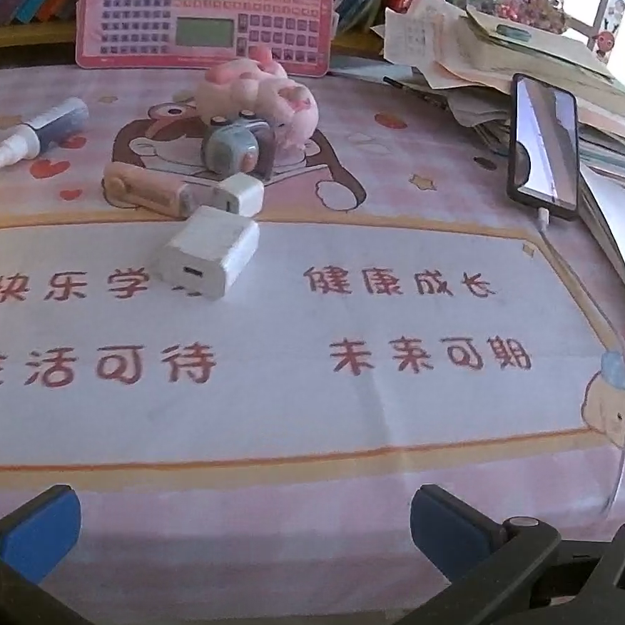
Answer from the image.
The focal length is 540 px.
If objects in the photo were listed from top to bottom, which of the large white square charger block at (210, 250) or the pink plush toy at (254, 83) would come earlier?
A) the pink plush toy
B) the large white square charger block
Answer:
A)
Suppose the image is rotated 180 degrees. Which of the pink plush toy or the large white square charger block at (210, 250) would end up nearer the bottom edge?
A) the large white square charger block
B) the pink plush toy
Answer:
B)
